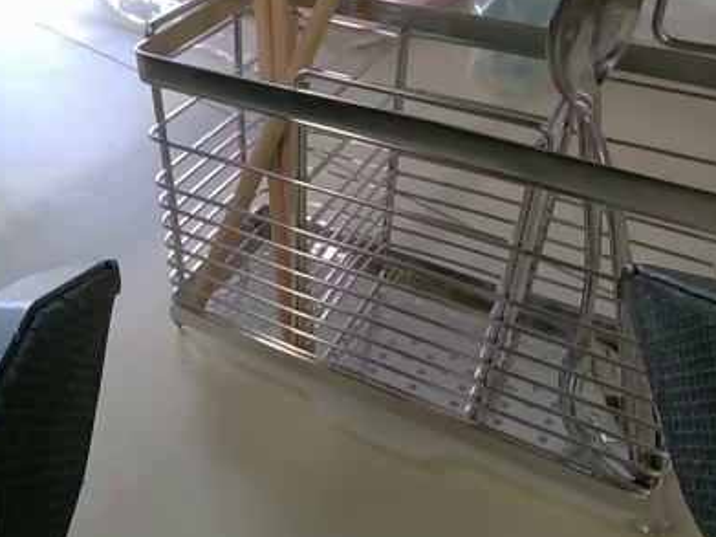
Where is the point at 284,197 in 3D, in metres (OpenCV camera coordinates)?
(-0.030, -0.029, 0.295)

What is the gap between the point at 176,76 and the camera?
0.219 m

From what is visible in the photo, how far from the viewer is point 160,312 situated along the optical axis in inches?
13.38

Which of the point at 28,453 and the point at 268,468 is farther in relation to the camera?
the point at 268,468

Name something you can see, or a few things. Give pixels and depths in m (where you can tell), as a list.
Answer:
- wire basket (471, 169)
- metal spoon (594, 19): 0.221 m

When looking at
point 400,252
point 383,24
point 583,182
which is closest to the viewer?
point 583,182

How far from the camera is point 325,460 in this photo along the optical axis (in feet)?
0.922

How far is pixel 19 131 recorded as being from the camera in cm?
46.8

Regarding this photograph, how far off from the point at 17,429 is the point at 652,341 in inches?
3.06

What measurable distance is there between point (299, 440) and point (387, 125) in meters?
0.141

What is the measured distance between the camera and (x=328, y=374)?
0.306 meters

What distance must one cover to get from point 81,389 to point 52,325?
12mm

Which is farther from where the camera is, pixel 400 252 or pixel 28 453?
pixel 400 252

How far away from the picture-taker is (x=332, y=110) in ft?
0.677

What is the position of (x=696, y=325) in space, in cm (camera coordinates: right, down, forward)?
(3.8, 0.6, 8.9)

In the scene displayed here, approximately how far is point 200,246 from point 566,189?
17.5 centimetres

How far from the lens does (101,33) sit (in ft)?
1.982

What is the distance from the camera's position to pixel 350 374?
0.302 meters
